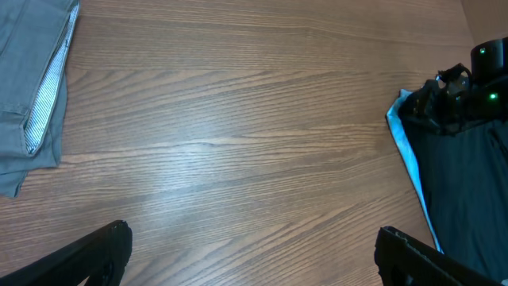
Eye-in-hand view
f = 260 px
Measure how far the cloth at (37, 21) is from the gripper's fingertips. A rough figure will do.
0.38 m in a straight line.
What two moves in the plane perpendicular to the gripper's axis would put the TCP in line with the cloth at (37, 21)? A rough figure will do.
Move 0.26 m left and 0.07 m up.
